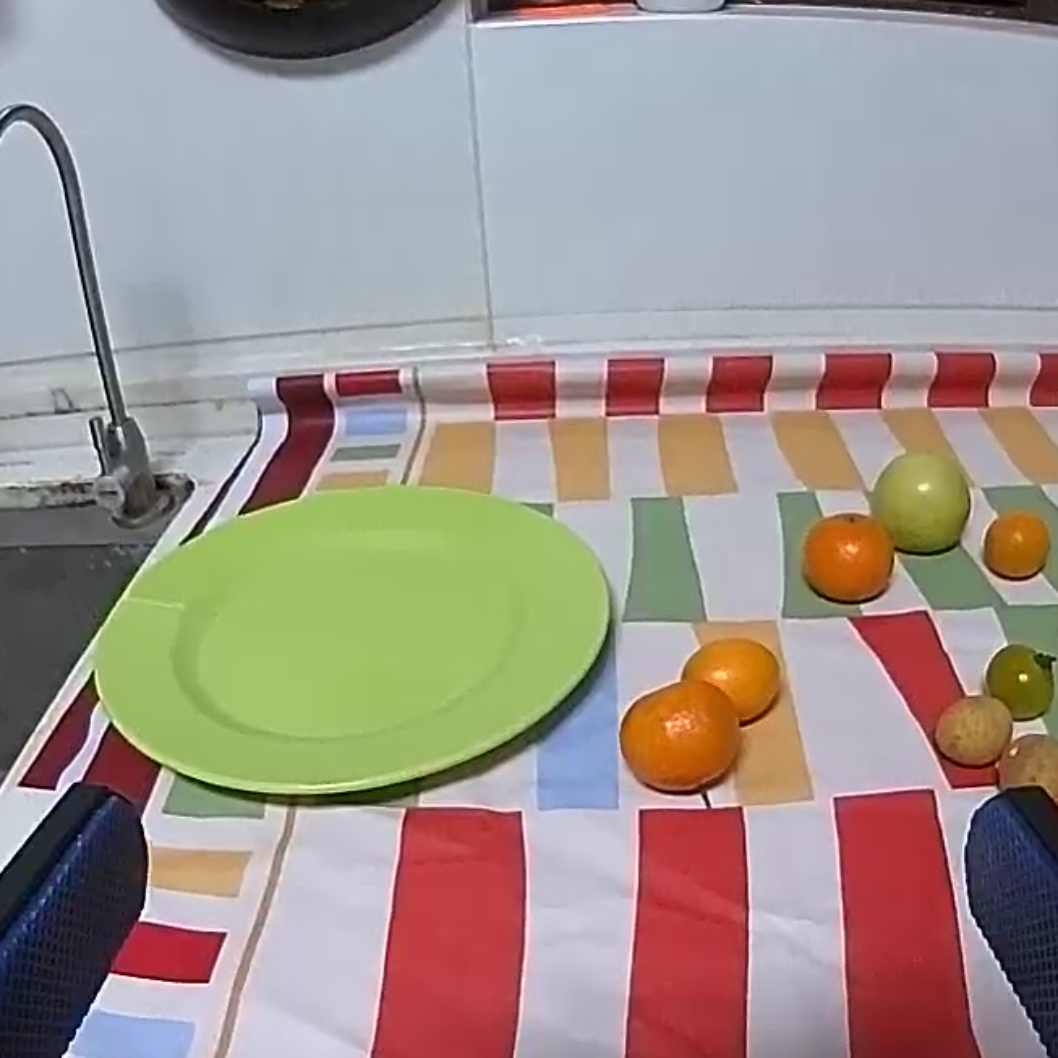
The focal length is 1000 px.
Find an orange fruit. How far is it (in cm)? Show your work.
Pixel: (679, 736)
Endpoints: (626, 759), (738, 717)
Apparent size = sqrt((738 - 626)**2 + (759 - 717)**2) = 120 px
Real size ~ 4.1 cm
Distance from the camera = focal length * real size / apparent size = 1000 * 4.1 / 120 = 34.2 cm
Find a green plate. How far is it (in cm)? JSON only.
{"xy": [337, 640], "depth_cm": 42.0}
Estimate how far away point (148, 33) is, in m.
0.530
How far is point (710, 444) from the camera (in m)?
0.582
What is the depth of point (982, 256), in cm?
59.1
